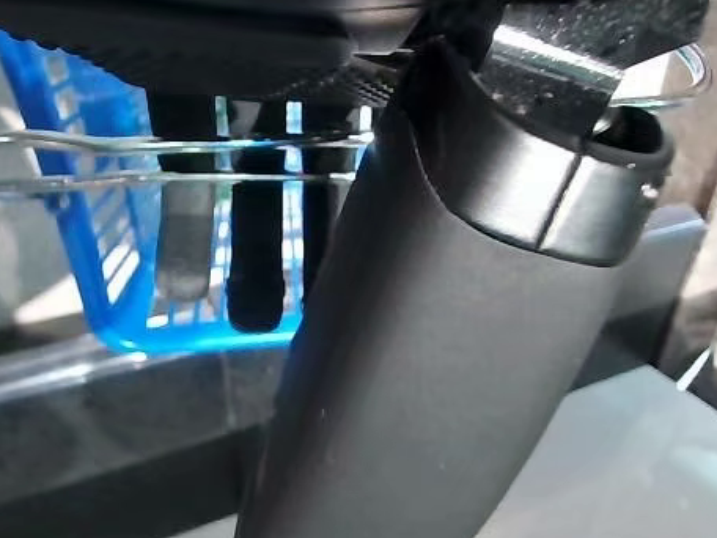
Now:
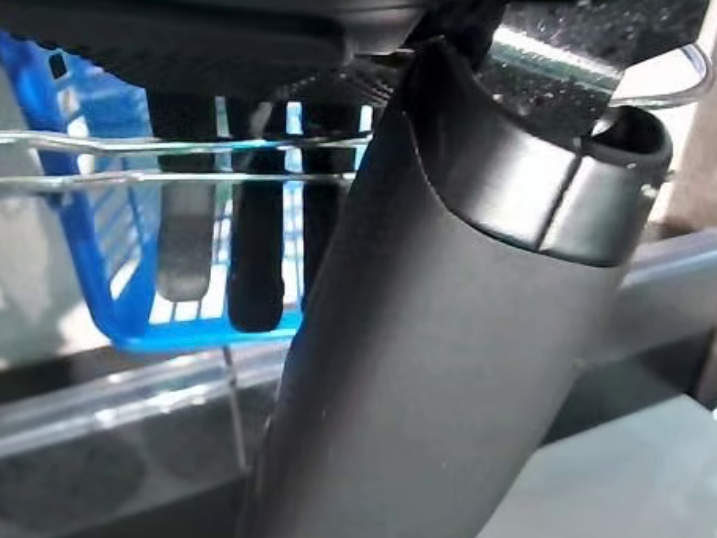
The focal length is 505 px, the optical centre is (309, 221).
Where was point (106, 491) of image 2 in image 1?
[96, 445]
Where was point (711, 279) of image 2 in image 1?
[671, 253]
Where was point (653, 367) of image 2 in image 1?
[618, 337]
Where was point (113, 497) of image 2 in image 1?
[104, 452]
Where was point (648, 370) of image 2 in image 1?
[613, 340]
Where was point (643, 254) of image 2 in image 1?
hidden
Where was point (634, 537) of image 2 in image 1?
[600, 489]
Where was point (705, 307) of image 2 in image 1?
[665, 280]
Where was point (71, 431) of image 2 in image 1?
[64, 383]
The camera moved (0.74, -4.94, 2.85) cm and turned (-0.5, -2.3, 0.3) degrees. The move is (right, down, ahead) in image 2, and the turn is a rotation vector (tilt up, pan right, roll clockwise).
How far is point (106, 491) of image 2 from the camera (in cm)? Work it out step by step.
In image 1: (96, 445)
Lens distortion: small
Without the rotation = (96, 445) rotated by (0.5, 2.3, -0.3) degrees = (121, 437)
Shift in y = 437 - 491 = -54 px
Pixels from centre = 437 - 221 = 216 px
Depth = (focal length * move down - pixels from centre * move ahead) / shift = (505 * (-4.94) - 216 * 2.85) / (-54) = (-2494.7 - 615.6) / (-54) = -3110.3 / (-54) = 57.6 cm
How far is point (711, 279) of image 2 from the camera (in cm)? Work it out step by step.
In image 1: (671, 253)
Lens distortion: small
Without the rotation = (671, 253) rotated by (0.5, 2.3, -0.3) degrees = (703, 247)
Shift in y = 247 - 279 = -32 px
Pixels from centre = 247 - 221 = 26 px
Depth = (focal length * move down - pixels from centre * move ahead) / shift = (505 * (-4.94) - 26 * 2.85) / (-32) = (-2494.7 - 74.1) / (-32) = -2568.8 / (-32) = 80.3 cm
